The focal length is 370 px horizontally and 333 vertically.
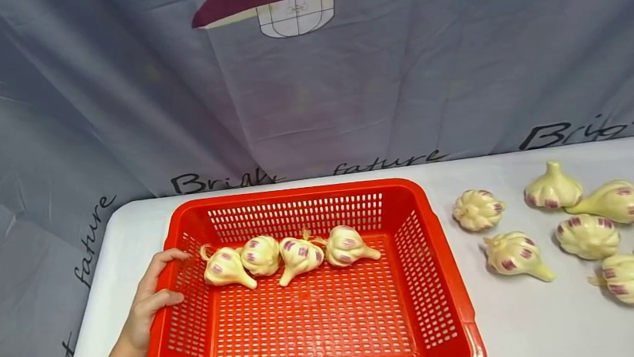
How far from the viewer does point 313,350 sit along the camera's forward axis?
0.480 meters

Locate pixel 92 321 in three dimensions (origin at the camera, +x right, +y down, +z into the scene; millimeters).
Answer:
(-348, 247, 523)

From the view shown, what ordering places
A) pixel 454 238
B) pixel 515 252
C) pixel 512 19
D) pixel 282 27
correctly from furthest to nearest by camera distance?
pixel 454 238 → pixel 515 252 → pixel 512 19 → pixel 282 27

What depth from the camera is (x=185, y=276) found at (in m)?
0.478

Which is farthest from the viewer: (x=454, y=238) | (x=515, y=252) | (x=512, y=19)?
(x=454, y=238)

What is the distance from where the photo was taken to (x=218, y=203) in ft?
1.727

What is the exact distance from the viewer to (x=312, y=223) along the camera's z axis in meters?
0.544

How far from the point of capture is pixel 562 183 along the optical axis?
0.563 meters

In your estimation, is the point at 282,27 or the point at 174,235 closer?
the point at 282,27

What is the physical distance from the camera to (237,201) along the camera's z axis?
52.8 centimetres

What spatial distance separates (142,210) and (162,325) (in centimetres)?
29.6

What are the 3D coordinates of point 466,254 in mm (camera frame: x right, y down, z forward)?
(207, 120, 560)

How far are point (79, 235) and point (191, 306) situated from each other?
0.260 m

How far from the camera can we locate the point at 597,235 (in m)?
0.519

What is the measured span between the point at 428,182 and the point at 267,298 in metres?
0.333

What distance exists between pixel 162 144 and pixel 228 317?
0.297 meters

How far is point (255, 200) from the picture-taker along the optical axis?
0.530 meters

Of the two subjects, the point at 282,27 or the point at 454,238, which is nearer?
the point at 282,27

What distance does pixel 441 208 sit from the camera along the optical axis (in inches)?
24.13

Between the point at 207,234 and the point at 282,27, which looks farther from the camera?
the point at 207,234

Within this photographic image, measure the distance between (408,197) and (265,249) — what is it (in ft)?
0.681

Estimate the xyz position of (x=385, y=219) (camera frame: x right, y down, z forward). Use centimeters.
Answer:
(9.7, 6.6, 56.0)

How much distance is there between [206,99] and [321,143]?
0.201 meters
